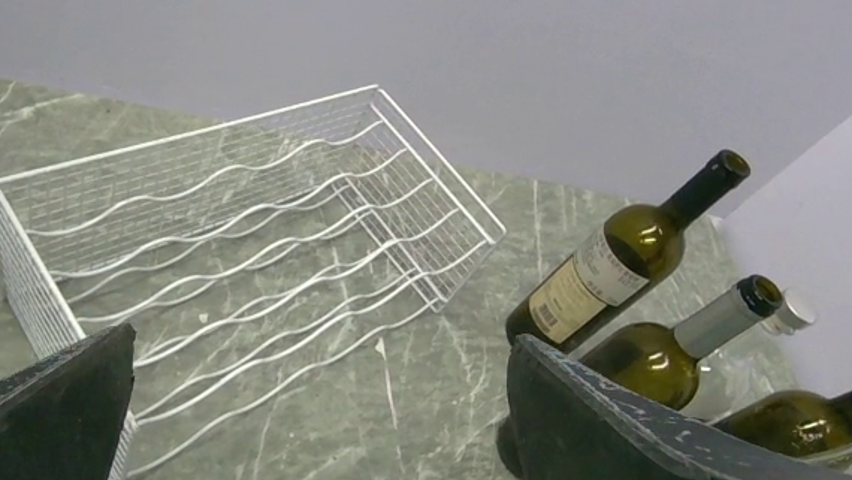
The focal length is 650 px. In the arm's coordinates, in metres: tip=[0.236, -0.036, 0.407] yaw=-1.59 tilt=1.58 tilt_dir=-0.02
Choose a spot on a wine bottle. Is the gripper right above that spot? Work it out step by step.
Wine bottle: at (647, 355)
Going straight down, the gripper lands: below the image
Offset right in the image ~ 0.315 m
Offset up in the image ~ 0.173 m
Image right, in the arm's axes = (cos(yaw), sin(yaw)) = (cos(-1.59), sin(-1.59)) = (-0.019, -1.000)
Image up, in the arm's axes = (-sin(yaw), cos(yaw)) = (1.000, -0.019)
Move = offset right * image right + offset up * image up = 0.315 * (-0.019, -1.000) + 0.173 * (1.000, -0.019) = (0.167, -0.318) m
Goal = tip + move = (0.236, -0.036) + (0.167, -0.318) = (0.403, -0.354) m
Length of the move = sqrt(0.167**2 + (-0.318)**2) = 0.359 m
Lined up (within 0.02 m)? 0.359 >= 0.02, so no
